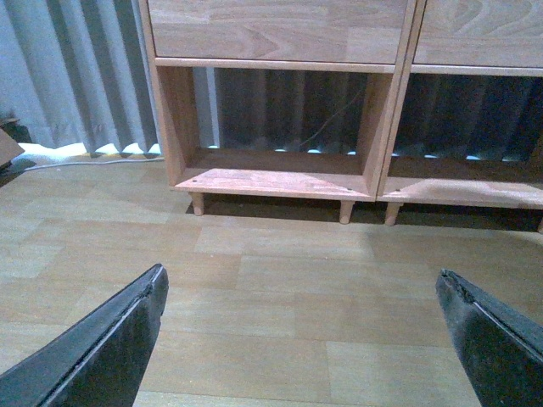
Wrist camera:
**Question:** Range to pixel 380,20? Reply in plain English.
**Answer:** Pixel 380,20 sits 28.5 in from the camera.

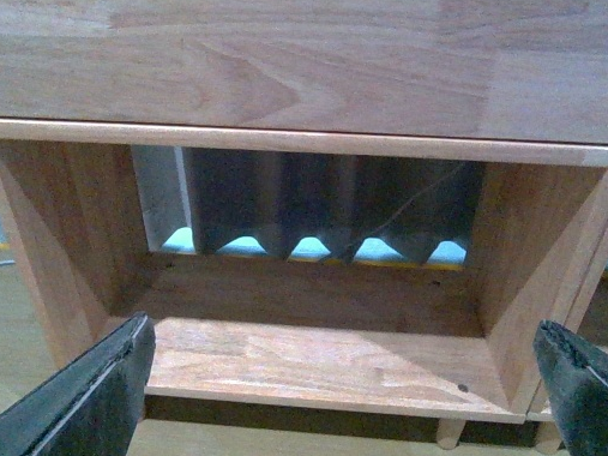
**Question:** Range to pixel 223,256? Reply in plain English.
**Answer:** Pixel 223,256 sits 35.2 in from the camera.

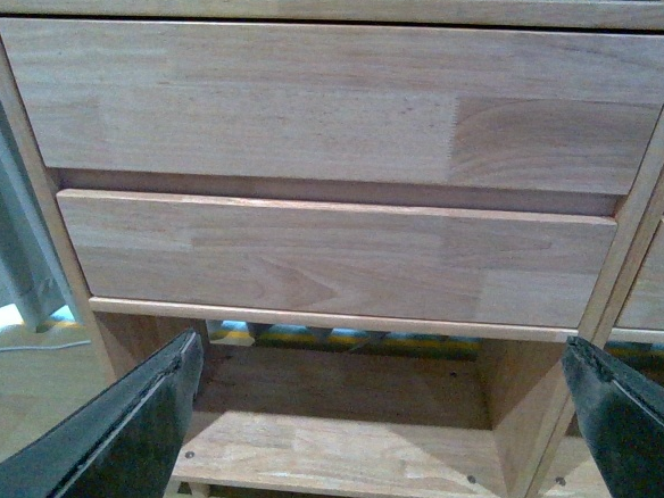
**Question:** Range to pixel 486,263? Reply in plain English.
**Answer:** Pixel 486,263 sits 17.6 in from the camera.

